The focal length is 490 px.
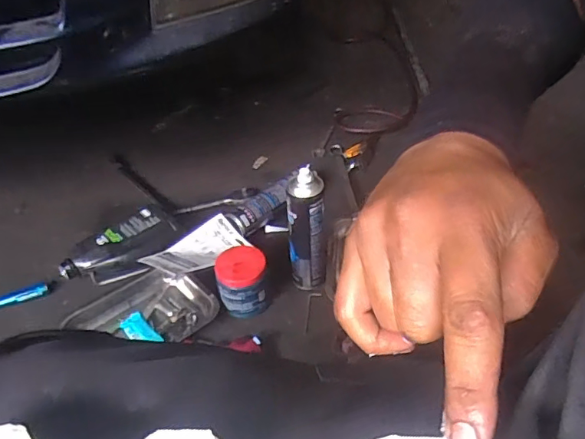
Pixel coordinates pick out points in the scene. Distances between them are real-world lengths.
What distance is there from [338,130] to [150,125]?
54.4 centimetres

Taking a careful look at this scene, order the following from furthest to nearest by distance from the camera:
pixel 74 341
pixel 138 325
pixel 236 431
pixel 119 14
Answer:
pixel 138 325 → pixel 119 14 → pixel 74 341 → pixel 236 431

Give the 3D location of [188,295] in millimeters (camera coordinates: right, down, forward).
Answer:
(-203, 149, 968)

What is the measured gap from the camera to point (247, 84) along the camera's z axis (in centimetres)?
152.3

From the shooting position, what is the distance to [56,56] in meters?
0.667

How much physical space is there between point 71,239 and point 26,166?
32.1 centimetres

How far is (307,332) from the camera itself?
88.4 cm

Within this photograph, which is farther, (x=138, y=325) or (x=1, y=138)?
(x=1, y=138)

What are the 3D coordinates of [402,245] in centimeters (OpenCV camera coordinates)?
(5.0, 1.2, 22.2)

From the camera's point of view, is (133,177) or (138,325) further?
(133,177)

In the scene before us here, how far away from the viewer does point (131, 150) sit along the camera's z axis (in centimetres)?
133.3

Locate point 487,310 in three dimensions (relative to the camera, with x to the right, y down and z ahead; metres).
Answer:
(0.075, 0.035, 0.185)

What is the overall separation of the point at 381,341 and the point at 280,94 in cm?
134.6

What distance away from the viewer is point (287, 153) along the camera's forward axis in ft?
4.471

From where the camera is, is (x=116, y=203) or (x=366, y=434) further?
(x=116, y=203)

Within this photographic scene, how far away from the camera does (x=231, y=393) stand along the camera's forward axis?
0.323 meters

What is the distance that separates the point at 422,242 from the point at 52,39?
61.8cm

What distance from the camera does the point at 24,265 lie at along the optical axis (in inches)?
41.34

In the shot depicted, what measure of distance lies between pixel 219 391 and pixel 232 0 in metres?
0.674

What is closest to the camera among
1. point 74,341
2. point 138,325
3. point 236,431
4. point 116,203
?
point 236,431

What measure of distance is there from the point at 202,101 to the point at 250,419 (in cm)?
129.6

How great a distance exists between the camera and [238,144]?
140.2cm

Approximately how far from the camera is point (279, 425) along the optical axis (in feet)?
1.018
